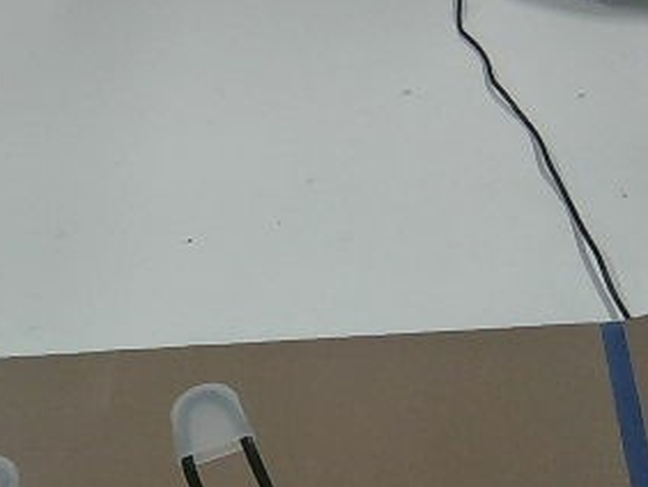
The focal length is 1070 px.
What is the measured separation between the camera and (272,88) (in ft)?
2.704

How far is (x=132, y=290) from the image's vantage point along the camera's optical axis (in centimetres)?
69.0

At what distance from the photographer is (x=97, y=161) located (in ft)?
2.589

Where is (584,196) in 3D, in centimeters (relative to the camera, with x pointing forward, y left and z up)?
(69.6, -16.8, 3.0)

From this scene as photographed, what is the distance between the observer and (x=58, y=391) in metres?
0.498

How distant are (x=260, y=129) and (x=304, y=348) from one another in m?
0.322

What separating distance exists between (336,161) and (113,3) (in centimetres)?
30.8

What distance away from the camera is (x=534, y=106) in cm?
76.6

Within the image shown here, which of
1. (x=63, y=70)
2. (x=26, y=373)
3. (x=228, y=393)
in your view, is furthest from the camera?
(x=63, y=70)

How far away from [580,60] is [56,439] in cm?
49.5

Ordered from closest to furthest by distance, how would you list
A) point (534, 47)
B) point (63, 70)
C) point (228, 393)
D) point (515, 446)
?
point (228, 393) < point (515, 446) < point (534, 47) < point (63, 70)

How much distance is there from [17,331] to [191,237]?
13.0cm

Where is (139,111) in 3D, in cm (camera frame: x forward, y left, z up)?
(82.5, 14.2, 10.1)

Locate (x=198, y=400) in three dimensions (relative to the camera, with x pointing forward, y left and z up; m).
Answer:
(0.287, 0.034, -0.043)

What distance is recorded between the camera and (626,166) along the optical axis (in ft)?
2.331

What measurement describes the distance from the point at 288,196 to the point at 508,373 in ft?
0.972

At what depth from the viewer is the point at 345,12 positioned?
0.883 m

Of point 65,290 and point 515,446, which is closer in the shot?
point 515,446

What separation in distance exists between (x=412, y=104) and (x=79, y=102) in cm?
26.3

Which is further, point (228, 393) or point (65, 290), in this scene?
point (65, 290)

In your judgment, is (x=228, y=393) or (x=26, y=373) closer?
(x=228, y=393)

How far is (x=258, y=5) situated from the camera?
0.909 metres

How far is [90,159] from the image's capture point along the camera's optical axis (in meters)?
0.792
